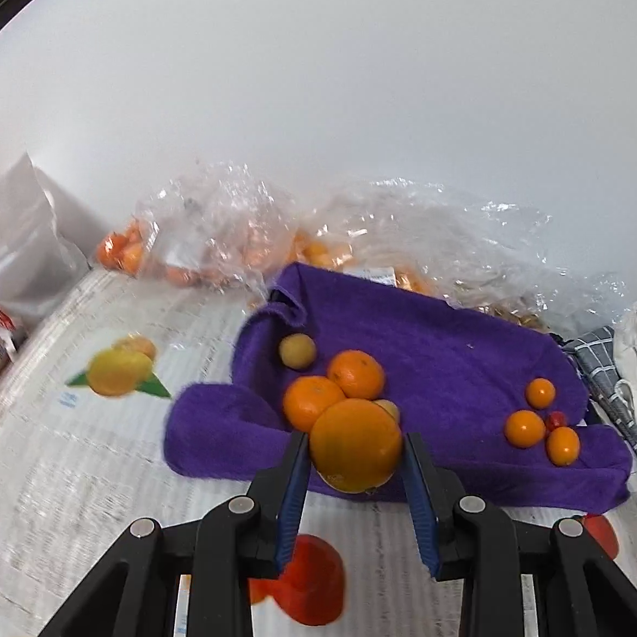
the smooth orange located at [355, 441] aperture needed: 3 cm
the purple towel depth value: 31 cm
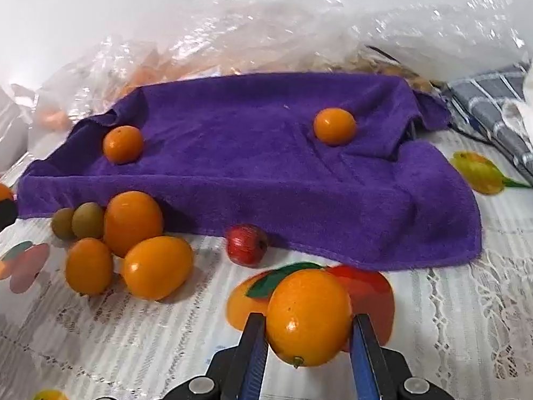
the small orange fruit located at [309, 314] aperture needed: 3 cm
the small orange fruit located at [309, 314] depth value: 10 cm
